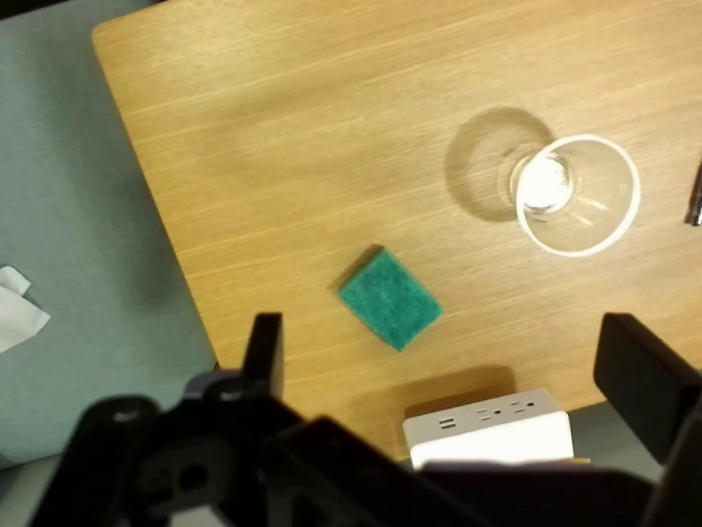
The scene depth at the white power outlet box at <491, 429> is 522 mm.
The teal-green scouring sponge at <390, 299> appears at a camera distance of 540 mm.
The vector from the teal-green scouring sponge at <390, 299> to the wooden worktop at <308, 70> has a length of 215 mm.
